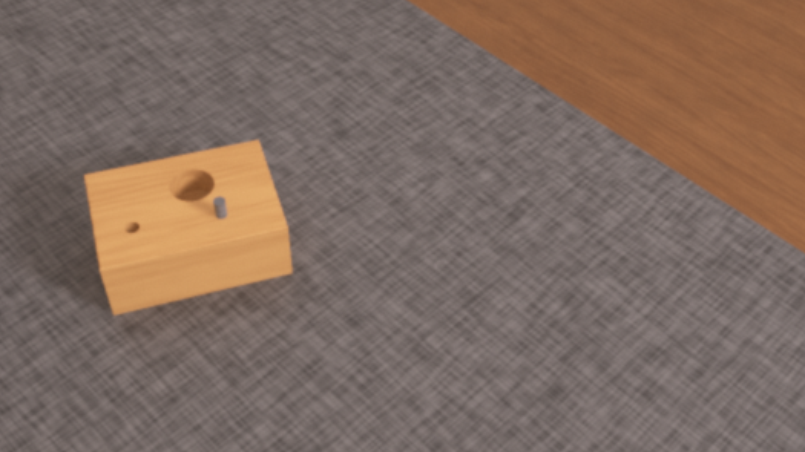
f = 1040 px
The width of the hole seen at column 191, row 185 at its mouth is 2.1cm.
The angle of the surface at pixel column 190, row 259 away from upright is 0°.
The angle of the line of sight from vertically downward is 42°.
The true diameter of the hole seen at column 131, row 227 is 0.7cm.
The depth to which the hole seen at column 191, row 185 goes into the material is 1.4cm.
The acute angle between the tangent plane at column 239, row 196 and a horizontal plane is 0°.
